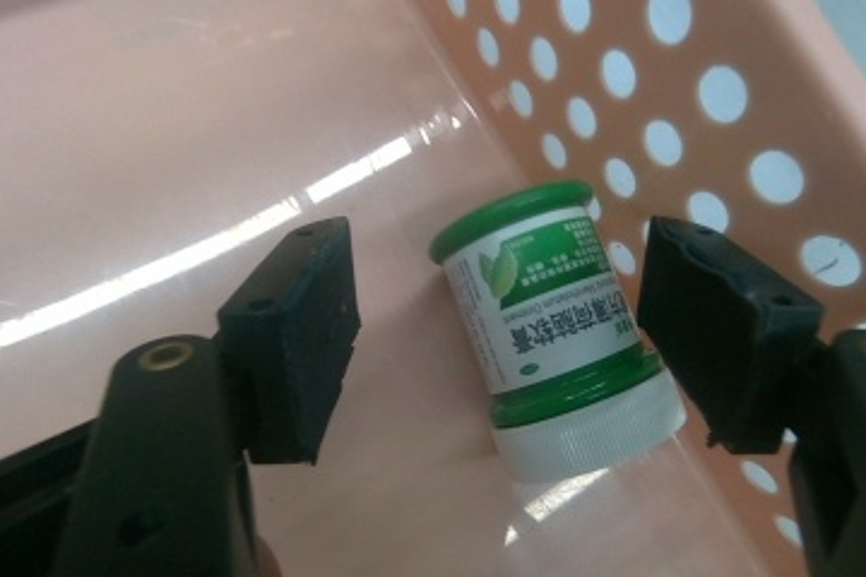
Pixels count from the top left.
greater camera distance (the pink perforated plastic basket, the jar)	The jar.
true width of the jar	3.3 centimetres.
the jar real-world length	5.6 centimetres.
